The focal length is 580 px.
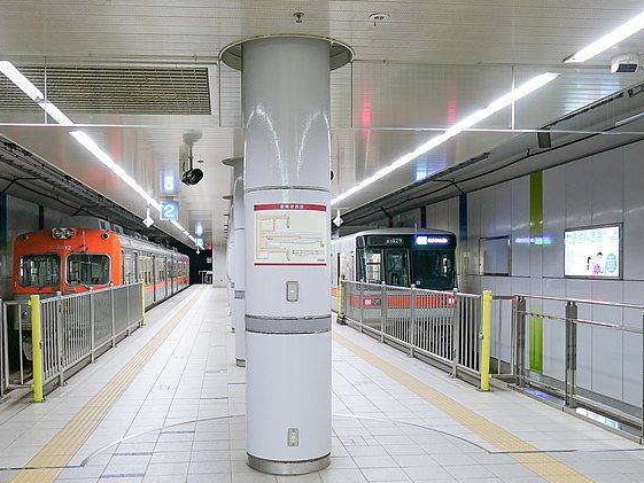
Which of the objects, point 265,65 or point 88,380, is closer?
point 265,65

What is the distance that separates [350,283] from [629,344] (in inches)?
250

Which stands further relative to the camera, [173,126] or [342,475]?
[173,126]

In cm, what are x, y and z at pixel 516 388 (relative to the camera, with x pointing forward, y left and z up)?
(704, -230, -176)

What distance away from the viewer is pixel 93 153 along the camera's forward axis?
8.87m

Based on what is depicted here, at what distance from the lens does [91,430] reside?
5.07 m

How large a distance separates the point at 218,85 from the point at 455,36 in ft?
6.74

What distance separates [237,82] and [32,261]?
8877 millimetres

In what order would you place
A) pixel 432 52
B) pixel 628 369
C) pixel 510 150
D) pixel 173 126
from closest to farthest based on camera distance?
1. pixel 432 52
2. pixel 173 126
3. pixel 628 369
4. pixel 510 150

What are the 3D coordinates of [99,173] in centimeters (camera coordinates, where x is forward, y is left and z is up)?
(1088, 431, 131)

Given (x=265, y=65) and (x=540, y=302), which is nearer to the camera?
(x=265, y=65)

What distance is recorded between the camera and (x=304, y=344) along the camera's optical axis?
164 inches

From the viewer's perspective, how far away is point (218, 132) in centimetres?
772

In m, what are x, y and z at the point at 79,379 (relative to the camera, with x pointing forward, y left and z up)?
(7.34, 3.22, -1.83)

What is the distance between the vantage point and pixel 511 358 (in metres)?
7.27

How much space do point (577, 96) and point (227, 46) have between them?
395 cm

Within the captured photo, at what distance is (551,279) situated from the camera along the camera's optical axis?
11897mm

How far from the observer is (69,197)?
56.9 feet

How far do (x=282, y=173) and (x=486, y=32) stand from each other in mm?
1943

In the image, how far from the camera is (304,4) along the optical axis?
387 centimetres

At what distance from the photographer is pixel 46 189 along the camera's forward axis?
598 inches

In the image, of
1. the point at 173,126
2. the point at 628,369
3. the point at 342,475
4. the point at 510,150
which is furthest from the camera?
the point at 510,150

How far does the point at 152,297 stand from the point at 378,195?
29.9ft
